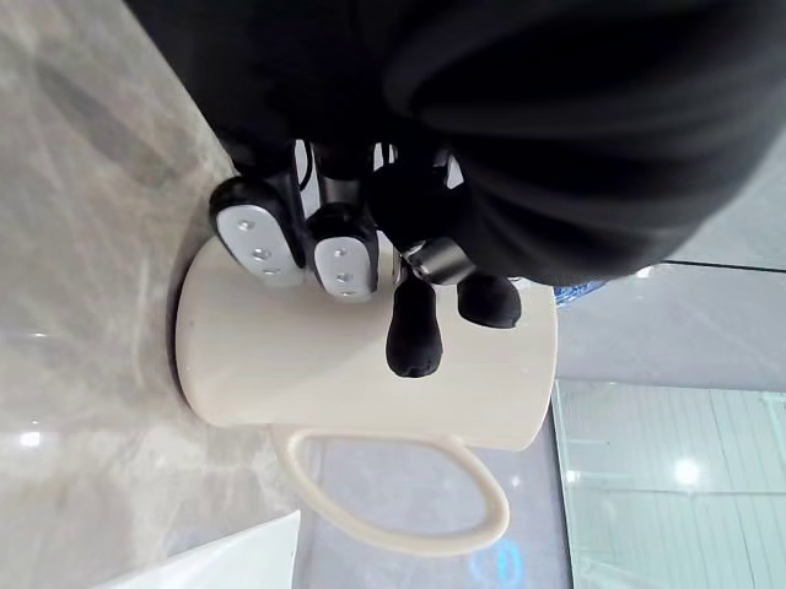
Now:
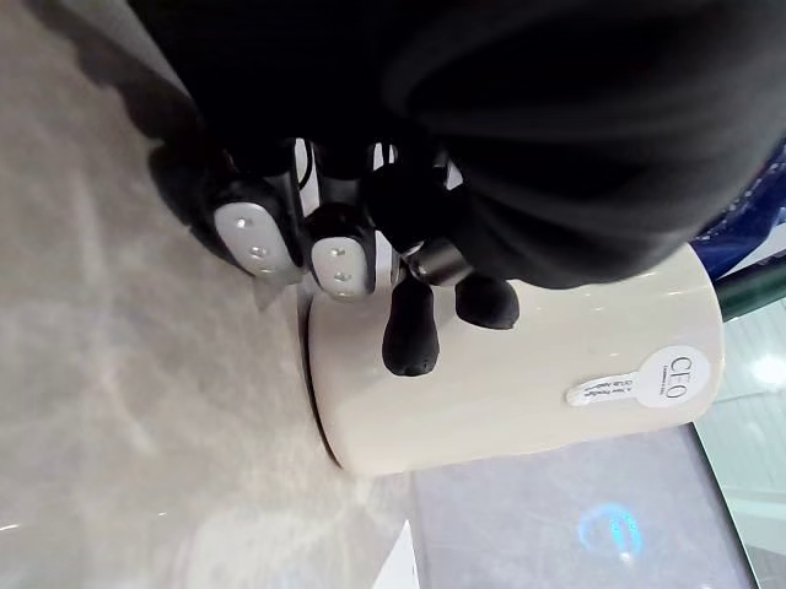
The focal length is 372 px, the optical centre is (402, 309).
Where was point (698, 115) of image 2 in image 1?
on the gripper
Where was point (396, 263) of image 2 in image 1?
on the gripper
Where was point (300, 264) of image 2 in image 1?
on the gripper
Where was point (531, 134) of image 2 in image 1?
on the gripper
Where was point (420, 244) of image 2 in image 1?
on the gripper
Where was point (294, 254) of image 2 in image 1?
on the gripper
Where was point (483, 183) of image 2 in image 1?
on the gripper
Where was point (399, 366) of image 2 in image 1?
on the gripper
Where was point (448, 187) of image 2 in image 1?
on the gripper
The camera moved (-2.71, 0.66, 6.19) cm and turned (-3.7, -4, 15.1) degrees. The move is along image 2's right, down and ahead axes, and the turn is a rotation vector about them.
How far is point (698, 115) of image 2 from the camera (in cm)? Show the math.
Match in image 1: it moves with the camera, so can't triangulate
Estimated depth ≈ 4.5 cm
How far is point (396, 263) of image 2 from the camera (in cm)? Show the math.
Match in image 1: it moves with the camera, so can't triangulate
Estimated depth ≈ 12.4 cm
